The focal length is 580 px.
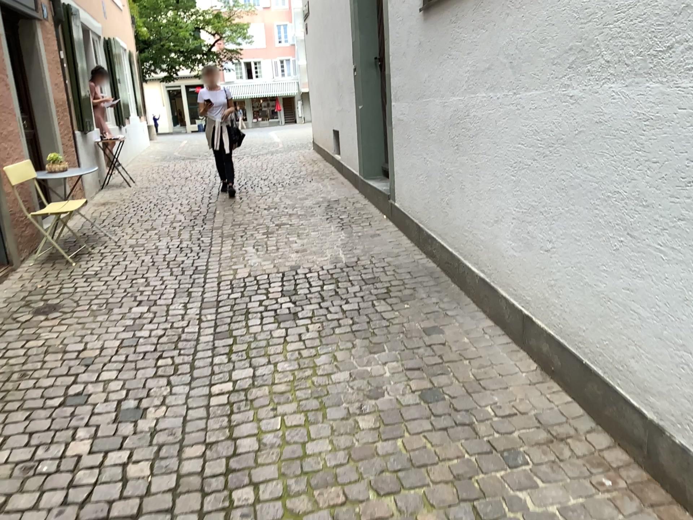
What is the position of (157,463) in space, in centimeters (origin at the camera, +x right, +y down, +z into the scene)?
(-70, 78, 220)

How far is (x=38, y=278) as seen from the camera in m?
4.41

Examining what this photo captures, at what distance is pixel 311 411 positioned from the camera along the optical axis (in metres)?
2.45

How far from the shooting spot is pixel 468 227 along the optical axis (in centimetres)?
340

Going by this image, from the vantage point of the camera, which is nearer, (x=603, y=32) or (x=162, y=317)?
(x=603, y=32)

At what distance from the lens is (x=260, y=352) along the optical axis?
10.0 feet

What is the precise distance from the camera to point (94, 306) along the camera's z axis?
381cm

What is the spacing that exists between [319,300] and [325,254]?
3.14 feet

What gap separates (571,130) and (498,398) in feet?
3.66

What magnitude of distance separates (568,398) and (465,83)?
1.78 meters

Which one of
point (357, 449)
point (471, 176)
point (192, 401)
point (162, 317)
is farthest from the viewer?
point (162, 317)

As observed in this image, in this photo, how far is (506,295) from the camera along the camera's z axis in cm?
293

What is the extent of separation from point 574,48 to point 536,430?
4.69ft

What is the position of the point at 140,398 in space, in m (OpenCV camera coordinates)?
(-0.93, 0.64, 2.68)

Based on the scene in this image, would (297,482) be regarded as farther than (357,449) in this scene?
No

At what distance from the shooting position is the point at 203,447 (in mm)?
2281

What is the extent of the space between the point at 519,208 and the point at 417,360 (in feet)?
2.85

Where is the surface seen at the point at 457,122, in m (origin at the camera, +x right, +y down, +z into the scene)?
(0.69, -0.82, 3.40)

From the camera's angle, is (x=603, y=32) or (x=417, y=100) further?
(x=417, y=100)

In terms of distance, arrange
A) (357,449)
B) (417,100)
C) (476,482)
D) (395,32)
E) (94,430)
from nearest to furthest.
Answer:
(476,482) < (357,449) < (94,430) < (417,100) < (395,32)

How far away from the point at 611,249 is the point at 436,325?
50.4 inches

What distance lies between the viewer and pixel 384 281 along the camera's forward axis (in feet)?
12.8

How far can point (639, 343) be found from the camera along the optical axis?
1.91m
